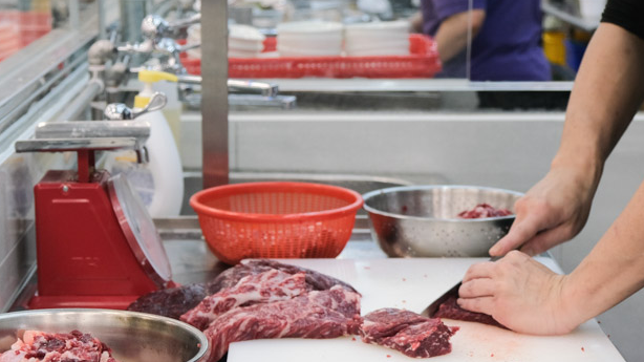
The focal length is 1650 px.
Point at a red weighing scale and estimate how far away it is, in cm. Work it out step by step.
Position in the image: (93, 222)
Edge pixels: (81, 122), (104, 306)
Size in pixels = sqrt((104 - 81)**2 + (306 - 122)**2) = 185 px
True size ~ 25.5 cm
Depth = focal length * true size / size in pixels = 1650 * 25.5 / 185 = 227.4 cm
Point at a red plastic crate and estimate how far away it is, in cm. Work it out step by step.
Position in the image: (335, 65)
Edge pixels: (185, 67), (438, 61)
Size in pixels = sqrt((438 - 185)**2 + (67 - 61)**2) = 253 px
True size ~ 56.1 cm
Depth = focal length * true size / size in pixels = 1650 * 56.1 / 253 = 365.9 cm
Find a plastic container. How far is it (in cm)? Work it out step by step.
Position in the image: (275, 218)
Edge pixels: (199, 220), (355, 218)
Size in pixels = sqrt((355 - 199)**2 + (220 - 218)**2) = 156 px
True size ~ 23.4 cm
Depth = focal length * true size / size in pixels = 1650 * 23.4 / 156 = 247.5 cm
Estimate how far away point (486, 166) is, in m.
3.48
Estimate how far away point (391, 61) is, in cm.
363.8
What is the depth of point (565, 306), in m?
2.15
